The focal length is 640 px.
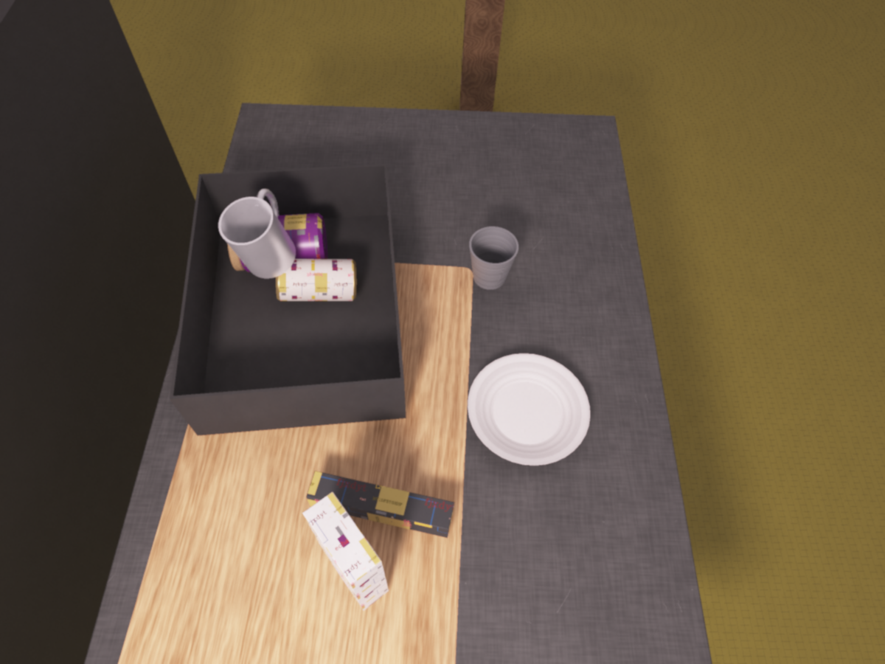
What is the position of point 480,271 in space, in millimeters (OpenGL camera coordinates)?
(61, 97, -1030)

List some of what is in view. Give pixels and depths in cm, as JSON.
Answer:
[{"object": "mug", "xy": [251, 226], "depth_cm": 97.1}, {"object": "can", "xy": [318, 280], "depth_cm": 99.1}]

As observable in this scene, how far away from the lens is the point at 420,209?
3.820 ft

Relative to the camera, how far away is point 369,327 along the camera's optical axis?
1025mm

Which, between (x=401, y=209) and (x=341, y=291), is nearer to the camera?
(x=341, y=291)

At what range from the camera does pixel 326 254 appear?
3.511 ft

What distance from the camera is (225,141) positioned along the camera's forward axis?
82.98 inches

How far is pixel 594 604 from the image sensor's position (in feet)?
2.687

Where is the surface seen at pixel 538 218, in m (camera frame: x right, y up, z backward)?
(0.173, 0.204, -1.160)

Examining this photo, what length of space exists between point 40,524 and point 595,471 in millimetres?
840

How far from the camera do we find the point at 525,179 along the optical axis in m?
1.211

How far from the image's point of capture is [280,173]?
104.4cm

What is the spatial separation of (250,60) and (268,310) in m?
1.658

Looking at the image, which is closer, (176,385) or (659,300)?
(176,385)

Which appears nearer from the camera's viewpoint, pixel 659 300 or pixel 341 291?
pixel 341 291

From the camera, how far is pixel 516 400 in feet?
3.159

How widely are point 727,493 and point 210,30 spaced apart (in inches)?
92.03

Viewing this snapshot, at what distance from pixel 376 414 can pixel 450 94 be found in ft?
5.383
